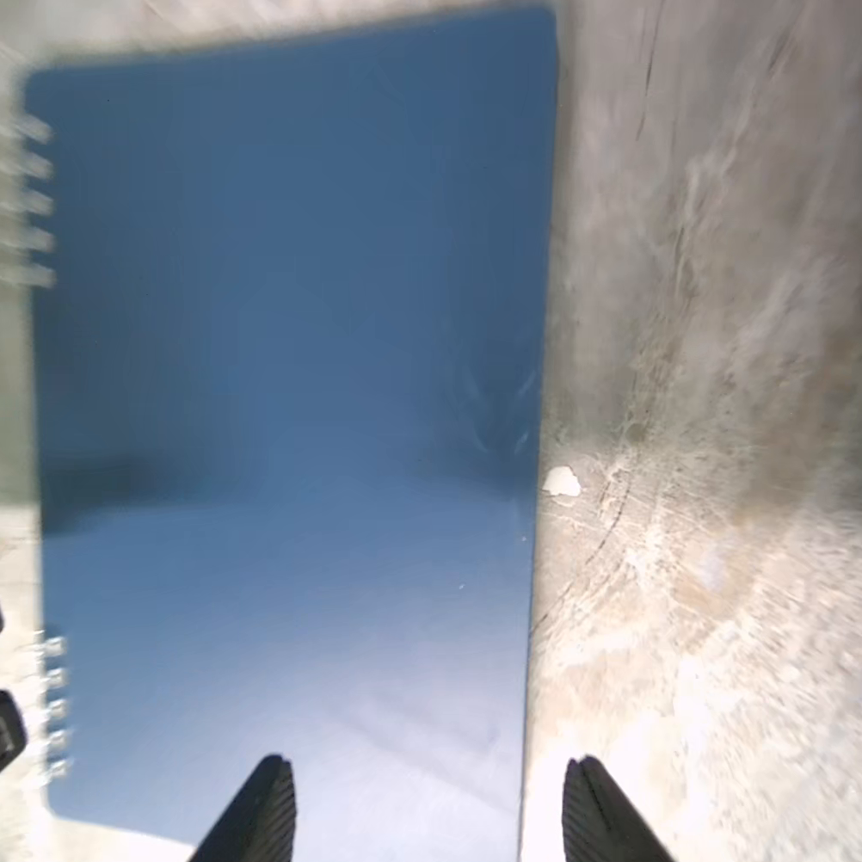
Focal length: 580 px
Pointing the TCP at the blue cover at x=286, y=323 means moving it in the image up.
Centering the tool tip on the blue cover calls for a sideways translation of four centimetres to the left.
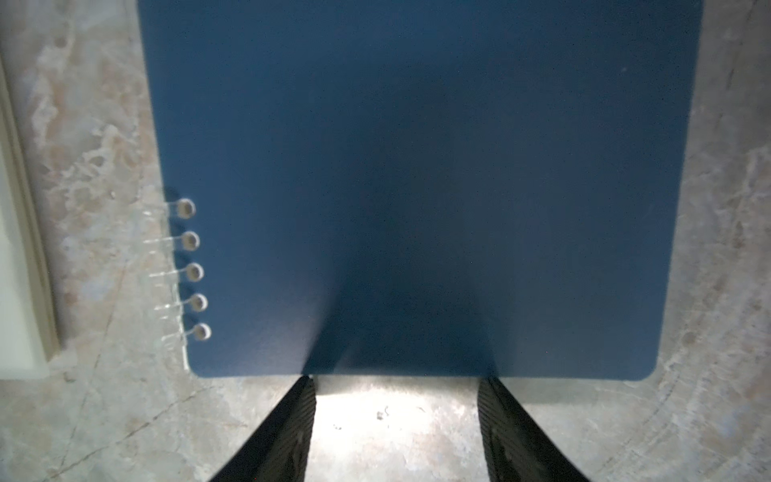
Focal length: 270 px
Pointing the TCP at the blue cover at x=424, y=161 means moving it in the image up.
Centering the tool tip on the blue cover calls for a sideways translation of one centimetre to the right.
